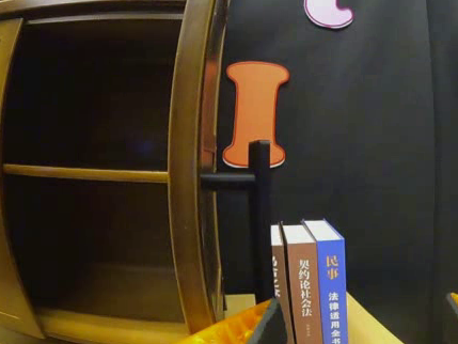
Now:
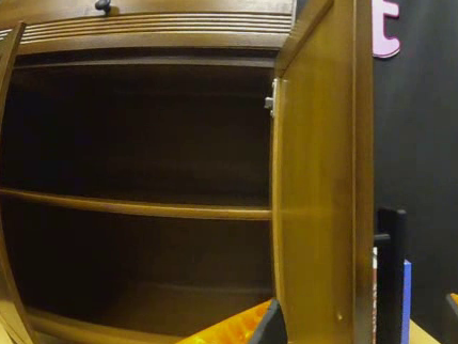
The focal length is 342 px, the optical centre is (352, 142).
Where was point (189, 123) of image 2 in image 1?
[126, 93]
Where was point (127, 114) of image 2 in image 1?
[67, 86]
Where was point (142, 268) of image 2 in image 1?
[80, 247]
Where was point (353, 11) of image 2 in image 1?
moved
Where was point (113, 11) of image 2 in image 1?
out of view
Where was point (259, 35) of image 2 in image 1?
out of view
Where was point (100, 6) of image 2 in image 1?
out of view
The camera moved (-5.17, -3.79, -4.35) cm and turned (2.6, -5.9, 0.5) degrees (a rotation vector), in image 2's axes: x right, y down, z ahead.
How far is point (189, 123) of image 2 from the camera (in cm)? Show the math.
In image 1: (126, 93)
Lens distortion: too large to triangulate
Depth ≈ 68.7 cm
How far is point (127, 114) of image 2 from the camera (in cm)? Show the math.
In image 1: (67, 86)
Lens distortion: too large to triangulate
Depth ≈ 66.4 cm
